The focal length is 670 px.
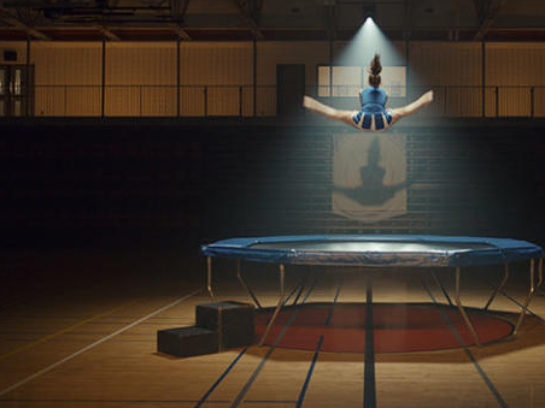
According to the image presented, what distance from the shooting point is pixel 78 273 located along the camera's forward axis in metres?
11.8

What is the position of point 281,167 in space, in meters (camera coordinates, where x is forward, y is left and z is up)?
(16.61, -0.26, 0.90)

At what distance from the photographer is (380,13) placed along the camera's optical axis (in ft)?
57.6

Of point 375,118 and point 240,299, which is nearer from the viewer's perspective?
point 375,118

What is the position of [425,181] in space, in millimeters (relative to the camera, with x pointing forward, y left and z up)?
(16084, -3752, 566)

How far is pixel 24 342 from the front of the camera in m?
5.95

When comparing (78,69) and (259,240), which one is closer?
(259,240)

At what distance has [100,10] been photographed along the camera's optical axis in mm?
14014

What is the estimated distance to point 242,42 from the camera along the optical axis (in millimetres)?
19083

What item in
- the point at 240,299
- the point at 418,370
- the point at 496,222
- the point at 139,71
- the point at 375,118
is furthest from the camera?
the point at 139,71

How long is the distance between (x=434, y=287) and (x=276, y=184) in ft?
25.1

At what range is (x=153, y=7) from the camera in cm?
1410

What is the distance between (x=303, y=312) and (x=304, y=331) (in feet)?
3.61

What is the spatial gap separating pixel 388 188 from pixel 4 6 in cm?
958

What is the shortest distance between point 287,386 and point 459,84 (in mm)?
15457

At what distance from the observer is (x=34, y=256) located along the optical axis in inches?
613

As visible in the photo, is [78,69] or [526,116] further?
[78,69]

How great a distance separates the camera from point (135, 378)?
15.2 feet

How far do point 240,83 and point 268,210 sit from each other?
4450mm

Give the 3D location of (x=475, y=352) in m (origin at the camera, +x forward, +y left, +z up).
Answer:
(5.08, -1.59, -1.17)

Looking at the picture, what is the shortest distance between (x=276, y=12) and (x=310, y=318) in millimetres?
13029

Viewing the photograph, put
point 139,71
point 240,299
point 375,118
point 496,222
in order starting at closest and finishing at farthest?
1. point 375,118
2. point 240,299
3. point 496,222
4. point 139,71

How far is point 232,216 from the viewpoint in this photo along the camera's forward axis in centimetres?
1674
